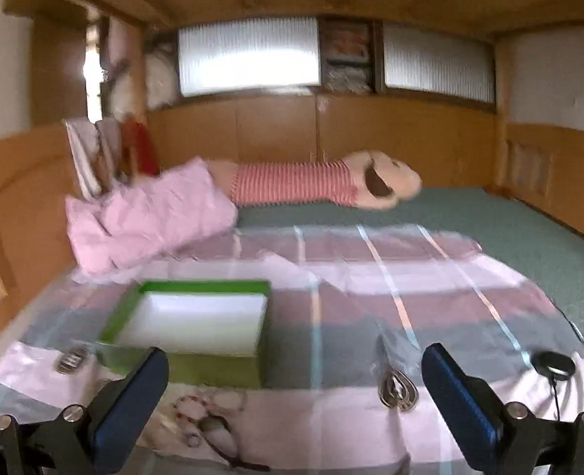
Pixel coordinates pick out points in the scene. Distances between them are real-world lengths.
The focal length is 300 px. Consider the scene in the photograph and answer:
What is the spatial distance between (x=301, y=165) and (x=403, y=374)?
1082mm

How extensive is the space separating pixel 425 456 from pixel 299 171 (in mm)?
1170

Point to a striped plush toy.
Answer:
(316, 181)

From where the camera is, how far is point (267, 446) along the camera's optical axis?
0.31 meters

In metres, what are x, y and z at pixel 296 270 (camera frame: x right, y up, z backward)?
(0.010, -0.077, -0.702)

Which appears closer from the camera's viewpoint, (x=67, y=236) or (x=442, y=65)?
(x=67, y=236)

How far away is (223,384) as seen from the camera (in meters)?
0.41

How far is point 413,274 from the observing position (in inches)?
27.13

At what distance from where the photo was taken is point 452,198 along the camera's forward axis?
130.6 centimetres

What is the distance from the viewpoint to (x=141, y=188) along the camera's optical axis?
2.982 ft

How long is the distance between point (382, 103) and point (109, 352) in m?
1.49

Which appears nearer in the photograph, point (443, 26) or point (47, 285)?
point (47, 285)

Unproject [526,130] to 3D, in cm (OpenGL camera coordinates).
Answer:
(120.0, 58.6, -114.6)

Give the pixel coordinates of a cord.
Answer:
(227,438)

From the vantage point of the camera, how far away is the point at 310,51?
132.6 cm

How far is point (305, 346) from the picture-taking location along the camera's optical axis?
490mm

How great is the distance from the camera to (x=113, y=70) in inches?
48.20

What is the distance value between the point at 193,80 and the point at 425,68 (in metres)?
1.22

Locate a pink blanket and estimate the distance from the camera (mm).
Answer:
[144,222], 828 mm

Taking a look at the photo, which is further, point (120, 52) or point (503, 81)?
point (503, 81)
